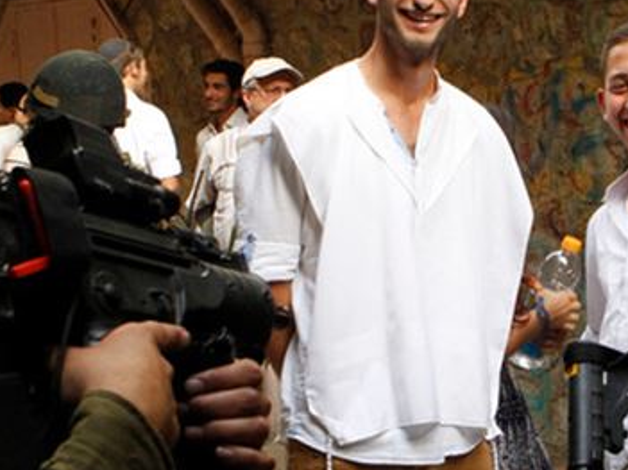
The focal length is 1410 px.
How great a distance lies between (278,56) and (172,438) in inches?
344

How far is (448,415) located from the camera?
3.75 m

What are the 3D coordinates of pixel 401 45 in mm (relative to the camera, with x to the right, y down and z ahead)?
(245, -530, 3947)

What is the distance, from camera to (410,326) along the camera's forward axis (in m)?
3.74

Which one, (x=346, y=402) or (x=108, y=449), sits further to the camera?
(x=346, y=402)

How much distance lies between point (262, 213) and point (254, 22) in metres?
6.56

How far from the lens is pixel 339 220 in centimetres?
375

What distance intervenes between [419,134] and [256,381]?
2.32 metres

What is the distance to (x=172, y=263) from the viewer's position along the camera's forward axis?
1776 mm

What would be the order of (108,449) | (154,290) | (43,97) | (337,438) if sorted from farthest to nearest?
(43,97) → (337,438) → (154,290) → (108,449)

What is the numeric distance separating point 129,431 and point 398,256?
240 cm

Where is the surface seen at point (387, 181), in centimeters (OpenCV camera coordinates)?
(20, -14, 380)

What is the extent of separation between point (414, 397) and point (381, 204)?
0.52m

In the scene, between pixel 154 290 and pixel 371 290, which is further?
pixel 371 290

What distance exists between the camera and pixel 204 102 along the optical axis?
1075 cm

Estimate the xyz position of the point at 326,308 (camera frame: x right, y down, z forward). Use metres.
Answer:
(0.03, 0.19, 3.73)

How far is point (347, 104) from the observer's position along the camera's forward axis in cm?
386

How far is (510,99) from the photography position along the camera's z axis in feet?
27.3

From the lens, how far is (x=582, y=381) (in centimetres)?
271

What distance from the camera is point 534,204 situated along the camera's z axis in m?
8.21

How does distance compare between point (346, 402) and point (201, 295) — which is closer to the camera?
point (201, 295)

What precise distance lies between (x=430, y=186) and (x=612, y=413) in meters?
1.25

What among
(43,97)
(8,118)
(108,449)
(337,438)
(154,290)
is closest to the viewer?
(108,449)
